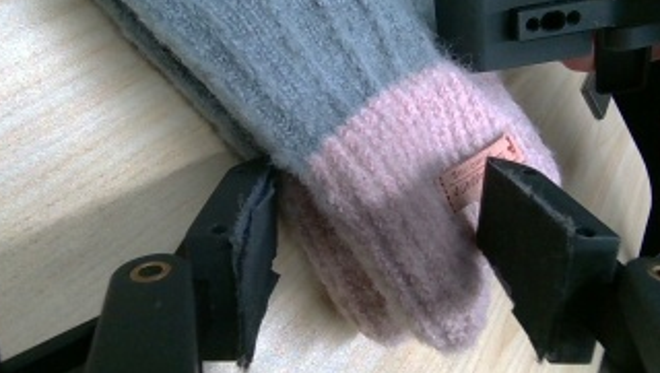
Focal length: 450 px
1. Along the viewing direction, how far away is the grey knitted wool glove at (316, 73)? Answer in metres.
About 0.099 m
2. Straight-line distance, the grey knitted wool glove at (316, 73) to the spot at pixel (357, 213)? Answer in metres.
About 0.032 m
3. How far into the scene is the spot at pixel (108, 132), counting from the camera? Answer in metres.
About 0.092 m
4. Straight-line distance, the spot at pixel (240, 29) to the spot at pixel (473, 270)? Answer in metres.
About 0.074 m
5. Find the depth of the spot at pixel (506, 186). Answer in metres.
About 0.083 m
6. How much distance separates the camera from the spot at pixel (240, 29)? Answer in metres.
About 0.093 m
